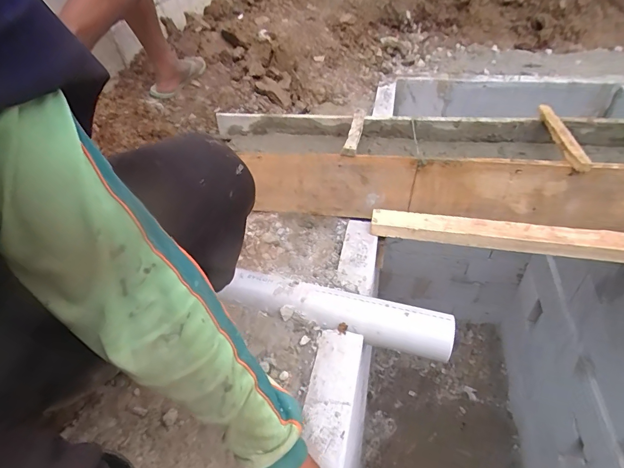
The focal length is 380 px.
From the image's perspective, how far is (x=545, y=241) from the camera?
0.784m

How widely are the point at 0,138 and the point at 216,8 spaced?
6.216ft

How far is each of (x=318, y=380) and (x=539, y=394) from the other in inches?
69.93

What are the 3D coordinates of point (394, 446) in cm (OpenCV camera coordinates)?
(42.9, 110.2, 195.3)

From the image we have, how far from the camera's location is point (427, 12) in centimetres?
179.8

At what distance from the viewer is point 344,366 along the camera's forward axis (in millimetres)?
618

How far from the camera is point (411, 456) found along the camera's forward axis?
6.266 ft

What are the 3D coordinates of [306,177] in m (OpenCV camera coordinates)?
(-0.013, -0.137, 0.913)

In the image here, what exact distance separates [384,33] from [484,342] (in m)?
1.870

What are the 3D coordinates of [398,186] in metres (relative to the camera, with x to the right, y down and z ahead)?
(0.196, -0.109, 0.857)

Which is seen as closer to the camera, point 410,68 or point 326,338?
point 326,338

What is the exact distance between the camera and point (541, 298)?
1.872 m

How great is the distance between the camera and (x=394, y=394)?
2.132 metres

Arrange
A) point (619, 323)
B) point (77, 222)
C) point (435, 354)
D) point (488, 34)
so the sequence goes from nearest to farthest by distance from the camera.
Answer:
point (77, 222), point (435, 354), point (619, 323), point (488, 34)

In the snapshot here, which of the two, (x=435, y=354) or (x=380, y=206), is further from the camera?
(x=380, y=206)

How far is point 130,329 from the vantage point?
1.051 feet

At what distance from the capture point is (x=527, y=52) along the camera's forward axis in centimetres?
182.5

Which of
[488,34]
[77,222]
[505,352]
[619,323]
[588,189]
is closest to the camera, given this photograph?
[77,222]

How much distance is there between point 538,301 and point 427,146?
53.84 inches

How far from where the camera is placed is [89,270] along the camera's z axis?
289 millimetres

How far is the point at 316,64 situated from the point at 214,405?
1471 mm

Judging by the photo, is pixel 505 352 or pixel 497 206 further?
pixel 505 352

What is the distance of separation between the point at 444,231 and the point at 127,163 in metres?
0.647
